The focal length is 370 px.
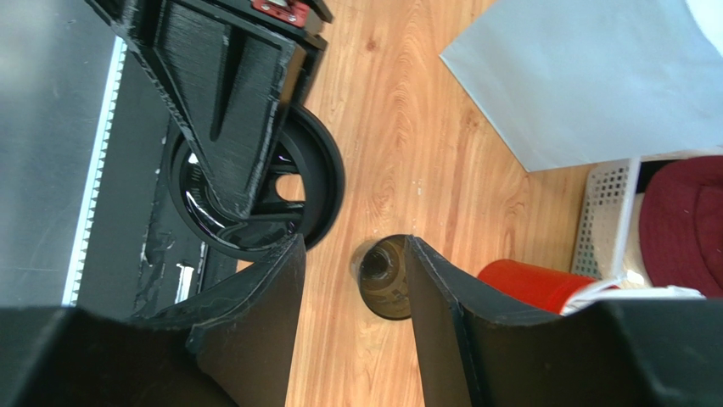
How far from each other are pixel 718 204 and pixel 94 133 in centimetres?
68.6

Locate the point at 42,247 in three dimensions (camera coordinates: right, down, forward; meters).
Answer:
(-0.327, 0.048, 0.376)

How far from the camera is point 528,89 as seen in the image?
0.41 metres

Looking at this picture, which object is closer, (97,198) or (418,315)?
(418,315)

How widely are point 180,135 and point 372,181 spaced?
32.0 centimetres

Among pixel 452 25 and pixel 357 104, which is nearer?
pixel 357 104

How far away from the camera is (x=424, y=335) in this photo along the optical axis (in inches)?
4.21

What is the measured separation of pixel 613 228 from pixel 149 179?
561mm

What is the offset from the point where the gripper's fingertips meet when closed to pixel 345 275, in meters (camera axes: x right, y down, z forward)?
(-0.014, 0.076, 0.311)

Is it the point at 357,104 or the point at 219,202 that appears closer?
the point at 219,202

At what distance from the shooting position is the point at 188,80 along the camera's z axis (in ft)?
0.48

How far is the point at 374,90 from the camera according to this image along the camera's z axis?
47.3 centimetres

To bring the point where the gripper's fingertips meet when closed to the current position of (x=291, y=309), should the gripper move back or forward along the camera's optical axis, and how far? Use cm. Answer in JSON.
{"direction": "back", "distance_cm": 3.3}

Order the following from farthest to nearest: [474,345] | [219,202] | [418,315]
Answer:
1. [219,202]
2. [418,315]
3. [474,345]

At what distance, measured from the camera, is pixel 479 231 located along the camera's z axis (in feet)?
1.67

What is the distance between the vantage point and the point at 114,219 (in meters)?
0.39

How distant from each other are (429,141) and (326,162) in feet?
1.11

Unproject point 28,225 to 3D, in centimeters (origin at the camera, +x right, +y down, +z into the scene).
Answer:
(-33.9, 2.5, 37.3)

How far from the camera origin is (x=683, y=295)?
0.33m

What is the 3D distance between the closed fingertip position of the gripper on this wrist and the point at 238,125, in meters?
0.07

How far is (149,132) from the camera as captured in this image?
40.1cm

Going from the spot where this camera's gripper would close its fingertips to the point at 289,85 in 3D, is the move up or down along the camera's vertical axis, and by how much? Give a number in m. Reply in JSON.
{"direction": "up", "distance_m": 0.063}

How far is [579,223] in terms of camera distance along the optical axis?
542 millimetres

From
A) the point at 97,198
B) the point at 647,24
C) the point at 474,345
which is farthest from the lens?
the point at 97,198

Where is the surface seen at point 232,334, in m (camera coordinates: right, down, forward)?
(-0.022, 0.024, 0.065)

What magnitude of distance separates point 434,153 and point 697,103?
264 millimetres

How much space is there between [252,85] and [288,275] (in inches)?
3.07
